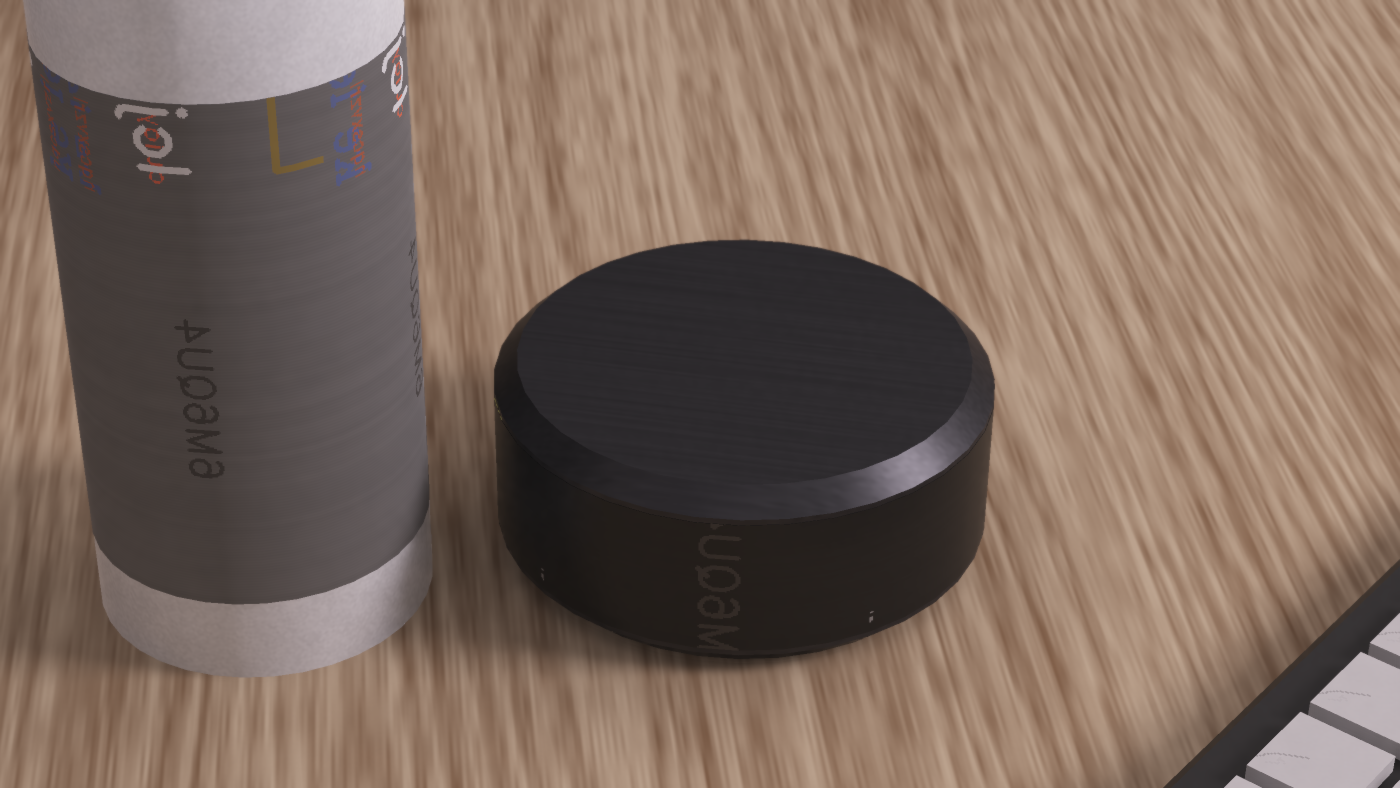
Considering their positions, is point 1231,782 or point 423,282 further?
point 423,282

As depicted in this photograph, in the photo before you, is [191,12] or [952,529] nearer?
[191,12]

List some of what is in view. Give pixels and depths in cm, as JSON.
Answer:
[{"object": "can", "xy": [742, 447], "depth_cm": 45.6}]

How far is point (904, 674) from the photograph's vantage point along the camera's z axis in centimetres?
46.4

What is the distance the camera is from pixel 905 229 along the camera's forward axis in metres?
0.59

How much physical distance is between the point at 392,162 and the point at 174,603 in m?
0.08

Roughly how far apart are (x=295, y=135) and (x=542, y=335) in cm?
8.4

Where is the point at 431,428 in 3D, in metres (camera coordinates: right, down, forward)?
(-0.049, 0.006, 0.523)

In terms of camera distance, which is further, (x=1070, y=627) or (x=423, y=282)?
(x=423, y=282)

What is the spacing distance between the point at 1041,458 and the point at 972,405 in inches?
1.99

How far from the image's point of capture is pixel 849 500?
45.0 centimetres

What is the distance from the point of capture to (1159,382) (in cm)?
53.8

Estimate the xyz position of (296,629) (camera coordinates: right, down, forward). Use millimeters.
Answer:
(-65, 38, 458)

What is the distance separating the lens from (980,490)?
477 millimetres

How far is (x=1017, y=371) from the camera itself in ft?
1.77

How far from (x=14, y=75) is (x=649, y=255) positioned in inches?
7.98

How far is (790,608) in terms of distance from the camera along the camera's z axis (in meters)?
0.46

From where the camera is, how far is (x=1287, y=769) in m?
0.42
